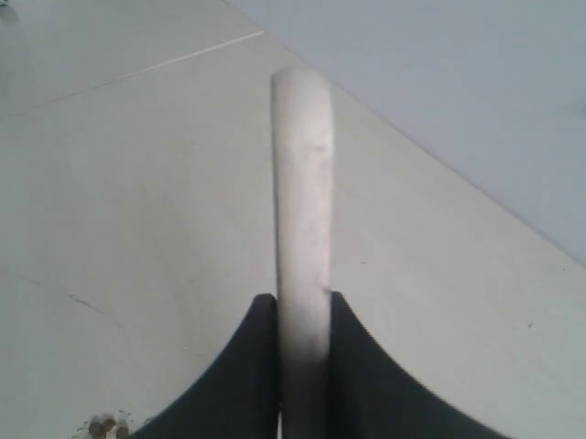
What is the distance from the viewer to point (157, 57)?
26.99 inches

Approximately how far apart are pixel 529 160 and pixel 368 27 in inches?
8.55

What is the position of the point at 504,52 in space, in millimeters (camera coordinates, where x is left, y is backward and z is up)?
(-157, -337, 111)

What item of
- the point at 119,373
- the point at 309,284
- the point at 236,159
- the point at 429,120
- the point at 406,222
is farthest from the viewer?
the point at 236,159

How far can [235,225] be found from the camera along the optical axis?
42.3 centimetres

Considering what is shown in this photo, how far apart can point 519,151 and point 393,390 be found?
34.3cm

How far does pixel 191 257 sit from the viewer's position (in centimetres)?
40.1

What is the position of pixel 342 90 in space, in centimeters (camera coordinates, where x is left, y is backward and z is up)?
(-6.5, -57.4, 14.3)

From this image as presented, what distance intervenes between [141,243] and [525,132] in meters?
0.338

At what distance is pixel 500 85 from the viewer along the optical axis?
0.353 meters

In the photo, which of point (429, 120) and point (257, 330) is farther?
point (429, 120)

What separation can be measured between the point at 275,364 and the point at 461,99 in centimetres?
35.9

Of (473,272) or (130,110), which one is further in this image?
(130,110)

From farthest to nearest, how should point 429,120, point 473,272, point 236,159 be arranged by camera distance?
point 236,159
point 429,120
point 473,272

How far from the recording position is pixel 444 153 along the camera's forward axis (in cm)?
45.0

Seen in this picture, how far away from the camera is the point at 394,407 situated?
0.225 feet

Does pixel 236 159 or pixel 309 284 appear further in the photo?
pixel 236 159

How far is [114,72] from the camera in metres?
0.662

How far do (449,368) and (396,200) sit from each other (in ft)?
0.538

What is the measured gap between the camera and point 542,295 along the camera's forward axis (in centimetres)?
34.2

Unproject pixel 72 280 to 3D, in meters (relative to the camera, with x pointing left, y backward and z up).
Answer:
(0.189, -0.394, -0.067)

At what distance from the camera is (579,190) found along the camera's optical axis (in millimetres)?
331

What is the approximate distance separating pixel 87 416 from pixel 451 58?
1.283ft
